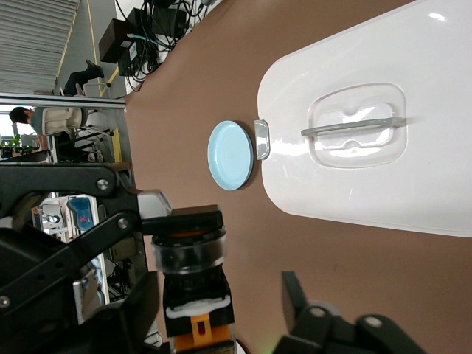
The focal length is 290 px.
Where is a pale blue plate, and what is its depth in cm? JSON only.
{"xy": [230, 147], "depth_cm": 76.1}
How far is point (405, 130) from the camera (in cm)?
30.4
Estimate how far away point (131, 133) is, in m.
1.36
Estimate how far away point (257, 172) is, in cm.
70.7
